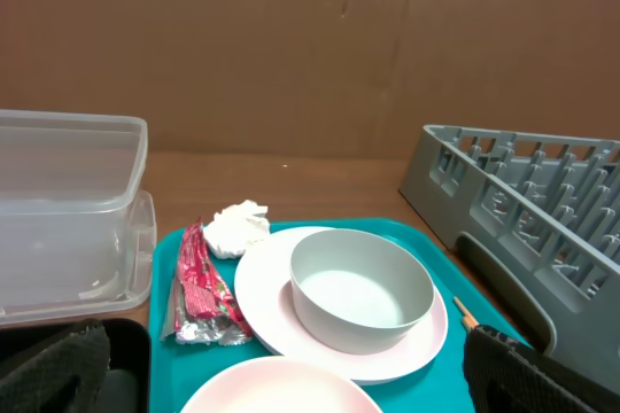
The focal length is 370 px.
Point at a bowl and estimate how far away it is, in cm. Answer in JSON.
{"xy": [362, 282], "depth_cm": 36.1}
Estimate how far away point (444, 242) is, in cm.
46.5
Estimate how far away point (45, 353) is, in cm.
7.2
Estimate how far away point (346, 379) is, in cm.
22.2
